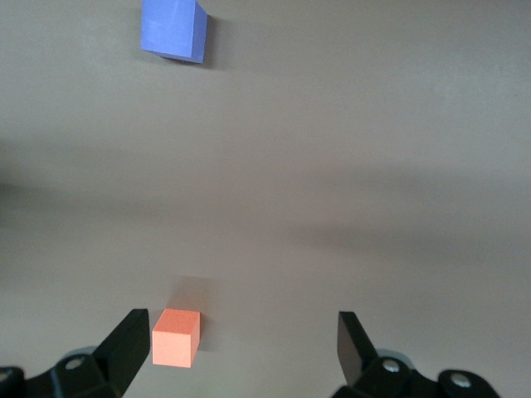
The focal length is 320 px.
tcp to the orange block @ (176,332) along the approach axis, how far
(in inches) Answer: Close to 12.3 in.
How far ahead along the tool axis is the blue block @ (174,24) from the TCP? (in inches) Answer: 9.0 in.
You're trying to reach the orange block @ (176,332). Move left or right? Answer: Hmm, left.
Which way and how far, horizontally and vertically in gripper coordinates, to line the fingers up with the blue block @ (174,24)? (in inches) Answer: The in-plane displacement from the gripper axis to the blue block @ (174,24) amounts to 3.6 in left and 9.3 in up.
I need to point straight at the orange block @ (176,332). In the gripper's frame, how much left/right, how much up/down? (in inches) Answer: Move the gripper 5.0 in left and 7.1 in down.
